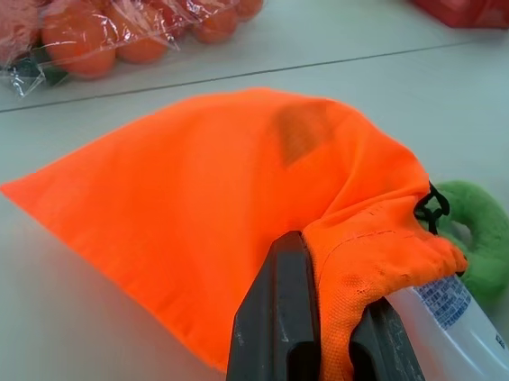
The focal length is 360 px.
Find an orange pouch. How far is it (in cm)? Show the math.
Position in the image: (325, 180)
Edges: (167, 326), (335, 101)
Apparent size = √((335 - 167)² + (326 - 101)²) = 281 px
True size ≈ 9.1 cm
Distance = focal length · true size / apparent size = 360 · 9.1 / 281 = 11.7 cm
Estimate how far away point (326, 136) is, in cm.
11.6
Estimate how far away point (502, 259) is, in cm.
16.7
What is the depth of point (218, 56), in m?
0.273
